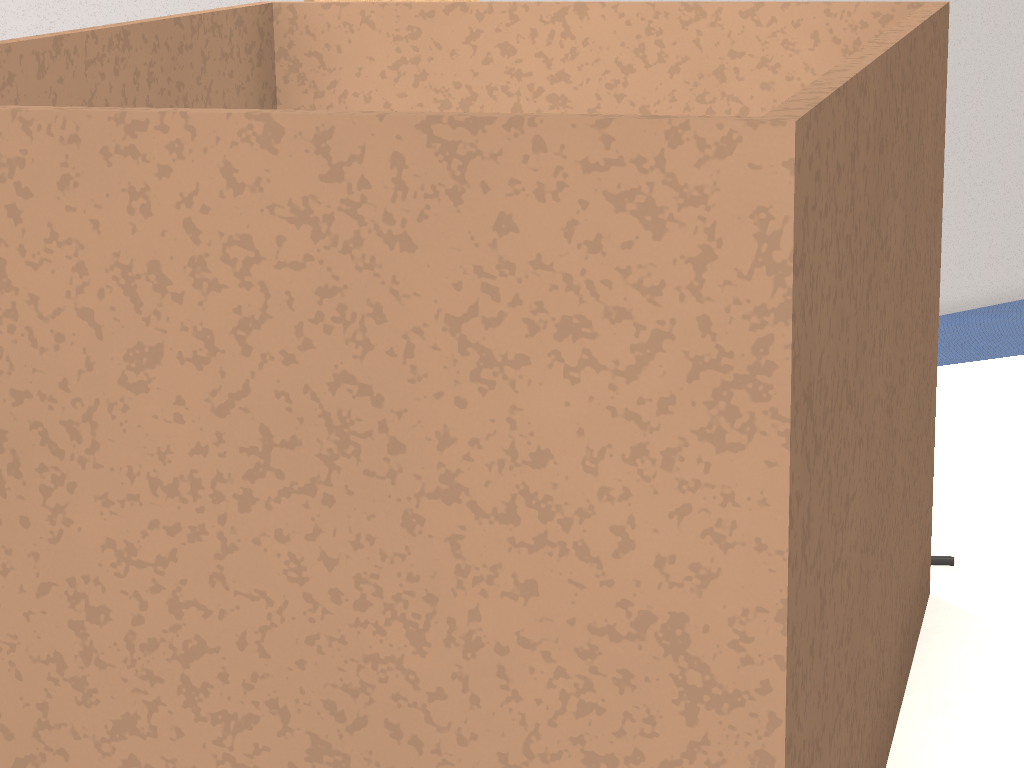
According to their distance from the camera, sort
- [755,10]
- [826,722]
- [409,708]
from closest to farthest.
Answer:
[409,708]
[826,722]
[755,10]

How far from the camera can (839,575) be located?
0.480 meters

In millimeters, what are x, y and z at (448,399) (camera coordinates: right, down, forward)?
(-12, 3, 405)

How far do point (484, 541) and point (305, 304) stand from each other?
0.059 metres

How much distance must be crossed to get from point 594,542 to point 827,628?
0.273 ft

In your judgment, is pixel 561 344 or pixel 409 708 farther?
pixel 409 708

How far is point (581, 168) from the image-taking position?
1.269 feet

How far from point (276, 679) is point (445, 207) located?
0.352ft

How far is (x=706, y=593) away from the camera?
400 millimetres

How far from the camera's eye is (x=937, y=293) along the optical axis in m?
0.742

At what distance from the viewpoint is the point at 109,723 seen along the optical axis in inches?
17.45

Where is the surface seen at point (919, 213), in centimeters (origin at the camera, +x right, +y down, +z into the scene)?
(12.8, -5.3, 64.9)

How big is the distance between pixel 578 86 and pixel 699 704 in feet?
1.310

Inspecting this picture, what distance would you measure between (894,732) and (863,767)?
98 millimetres

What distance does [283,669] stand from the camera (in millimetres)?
429

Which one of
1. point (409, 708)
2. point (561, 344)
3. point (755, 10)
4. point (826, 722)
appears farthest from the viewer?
point (755, 10)

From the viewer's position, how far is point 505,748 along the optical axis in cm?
41.9

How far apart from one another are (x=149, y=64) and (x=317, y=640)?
32.0 centimetres

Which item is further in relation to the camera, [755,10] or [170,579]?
[755,10]

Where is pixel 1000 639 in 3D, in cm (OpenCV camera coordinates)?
(17.3, 9.0, 73.3)

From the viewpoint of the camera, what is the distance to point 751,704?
15.84 inches

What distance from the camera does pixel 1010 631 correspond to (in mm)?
741

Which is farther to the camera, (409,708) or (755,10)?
(755,10)
